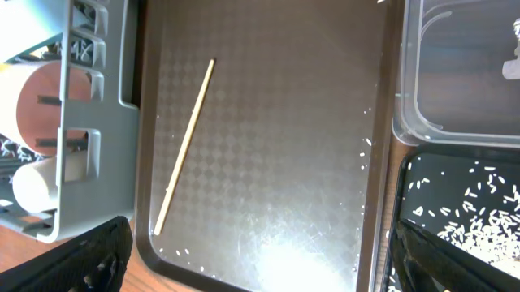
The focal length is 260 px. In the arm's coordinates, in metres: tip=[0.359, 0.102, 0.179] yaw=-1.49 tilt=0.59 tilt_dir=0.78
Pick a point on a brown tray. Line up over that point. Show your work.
Brown tray: pixel (273, 214)
Going straight down, the gripper lands at: (331, 182)
Gap right in the image ≈ -0.062 m
Gap up in the image ≈ -0.040 m
Image right, in the arm's axes = (cos(yaw), sin(yaw)) = (cos(-1.49), sin(-1.49)) = (0.081, -0.997)
Image up, in the arm's axes = (-sin(yaw), cos(yaw)) = (0.997, 0.081)
Move = gap right × image right + gap up × image up = -0.062 × (0.081, -0.997) + (-0.040) × (0.997, 0.081) = (-0.045, 0.059) m
Goal = tip + move = (0.359, 0.102) + (-0.045, 0.059) = (0.314, 0.161) m
Length of the move = √((-0.045)² + 0.059²) = 0.074 m
Lined up before the move (within 0.02 m)? 0.074 ≥ 0.02, so no
